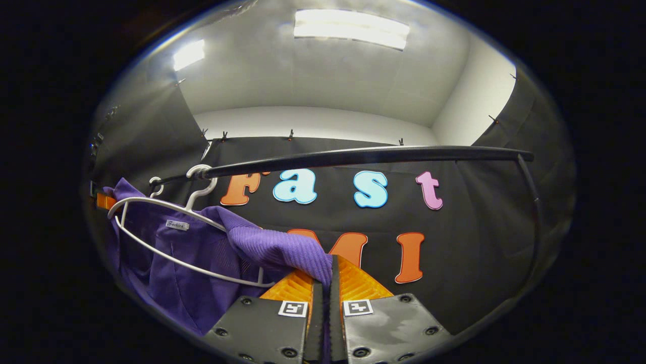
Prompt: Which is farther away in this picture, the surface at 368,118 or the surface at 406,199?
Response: surface at 368,118

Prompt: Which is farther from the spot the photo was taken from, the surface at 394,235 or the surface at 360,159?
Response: surface at 394,235

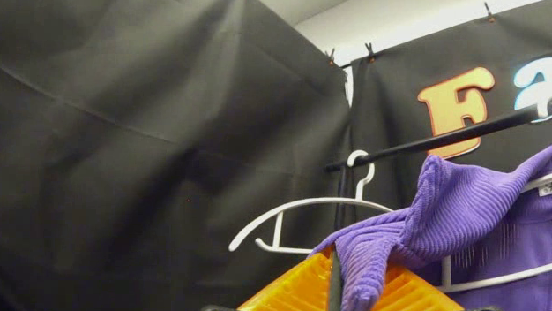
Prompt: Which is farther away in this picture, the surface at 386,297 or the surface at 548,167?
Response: surface at 548,167

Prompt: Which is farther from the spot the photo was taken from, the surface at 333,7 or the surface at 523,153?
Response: surface at 333,7

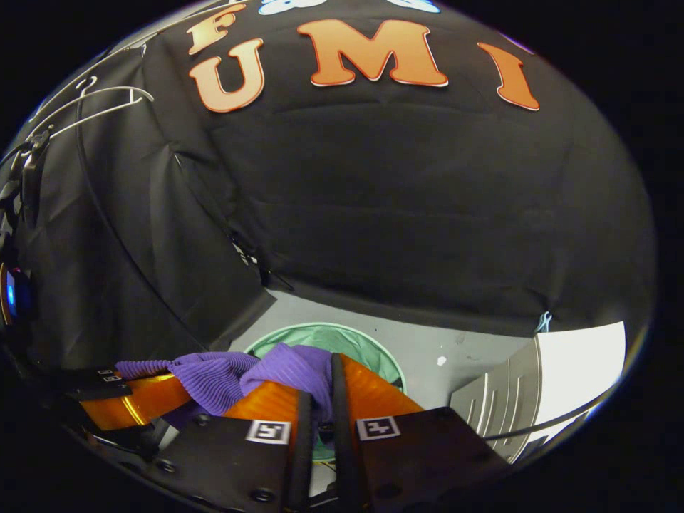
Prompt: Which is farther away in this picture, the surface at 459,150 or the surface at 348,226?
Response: surface at 348,226

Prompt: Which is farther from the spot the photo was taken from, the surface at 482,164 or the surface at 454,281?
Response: surface at 454,281

